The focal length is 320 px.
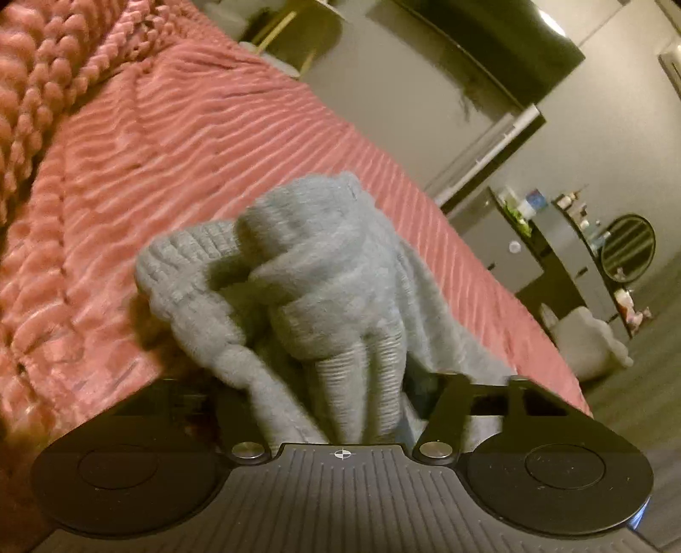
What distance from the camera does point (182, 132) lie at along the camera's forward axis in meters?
0.18

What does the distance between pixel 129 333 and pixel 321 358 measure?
8.4 centimetres

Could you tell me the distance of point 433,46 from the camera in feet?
4.30

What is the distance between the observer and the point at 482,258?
1.31 m

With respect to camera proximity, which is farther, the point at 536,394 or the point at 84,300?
the point at 84,300

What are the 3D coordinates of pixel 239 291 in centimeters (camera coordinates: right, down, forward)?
(-3.5, 0.3, 10.4)

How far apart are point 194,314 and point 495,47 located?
5.873 ft

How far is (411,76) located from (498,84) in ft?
1.54

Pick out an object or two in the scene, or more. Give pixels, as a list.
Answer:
- knobbly pink cover (38, 85)

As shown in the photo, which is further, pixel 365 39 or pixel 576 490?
pixel 365 39

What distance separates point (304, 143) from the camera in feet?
0.91

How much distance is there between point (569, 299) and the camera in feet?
4.07

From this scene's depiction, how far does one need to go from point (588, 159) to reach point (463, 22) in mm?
958

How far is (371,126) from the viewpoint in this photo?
163.3 cm

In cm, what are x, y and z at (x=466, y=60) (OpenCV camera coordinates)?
(64.8, -117.0, 129.1)

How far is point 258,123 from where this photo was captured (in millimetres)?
248

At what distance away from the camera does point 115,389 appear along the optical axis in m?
0.10

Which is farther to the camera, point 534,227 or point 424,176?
point 424,176
